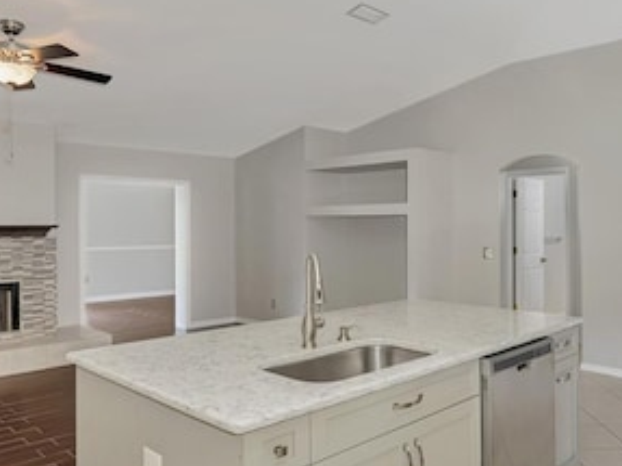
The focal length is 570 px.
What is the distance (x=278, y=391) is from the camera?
1847mm

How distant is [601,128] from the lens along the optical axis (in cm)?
509

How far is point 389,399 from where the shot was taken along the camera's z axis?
79.2 inches

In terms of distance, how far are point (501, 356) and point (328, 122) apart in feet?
16.9

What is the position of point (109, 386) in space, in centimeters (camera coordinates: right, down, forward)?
(-71, 56, 220)

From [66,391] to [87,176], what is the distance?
2842 mm

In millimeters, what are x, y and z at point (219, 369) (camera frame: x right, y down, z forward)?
(-309, 486, 2126)

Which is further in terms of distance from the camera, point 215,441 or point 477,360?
point 477,360

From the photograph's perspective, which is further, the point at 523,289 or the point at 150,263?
the point at 150,263

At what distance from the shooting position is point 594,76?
5.11m

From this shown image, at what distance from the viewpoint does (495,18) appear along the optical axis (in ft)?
16.0

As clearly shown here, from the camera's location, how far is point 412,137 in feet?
22.3

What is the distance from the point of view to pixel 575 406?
306 cm

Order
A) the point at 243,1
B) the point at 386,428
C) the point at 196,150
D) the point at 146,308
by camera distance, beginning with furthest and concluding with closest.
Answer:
the point at 146,308 > the point at 196,150 > the point at 243,1 > the point at 386,428

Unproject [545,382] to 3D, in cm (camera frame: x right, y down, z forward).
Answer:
(115, 72, 268)

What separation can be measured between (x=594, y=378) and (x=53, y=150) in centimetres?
588

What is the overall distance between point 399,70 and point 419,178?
3.80 feet

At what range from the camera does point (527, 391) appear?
2571 mm

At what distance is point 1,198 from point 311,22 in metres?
3.60

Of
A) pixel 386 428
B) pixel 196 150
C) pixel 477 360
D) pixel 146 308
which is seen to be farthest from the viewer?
pixel 146 308

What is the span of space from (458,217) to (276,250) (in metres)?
2.50

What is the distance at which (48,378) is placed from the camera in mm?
5693

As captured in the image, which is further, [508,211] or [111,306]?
[111,306]
